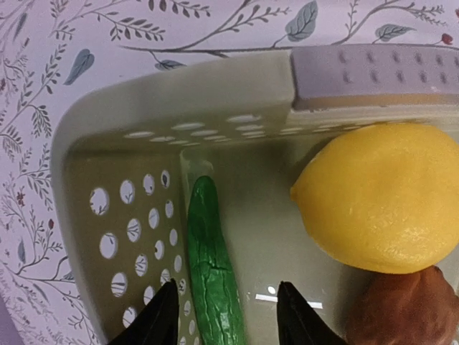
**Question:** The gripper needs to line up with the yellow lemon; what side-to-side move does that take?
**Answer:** right by 5.0 cm

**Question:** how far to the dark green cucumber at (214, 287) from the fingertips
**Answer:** 3.1 cm

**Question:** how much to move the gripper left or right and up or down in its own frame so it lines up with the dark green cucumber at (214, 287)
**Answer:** left by 0.7 cm / down by 2.2 cm

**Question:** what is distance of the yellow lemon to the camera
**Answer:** 7.1 cm

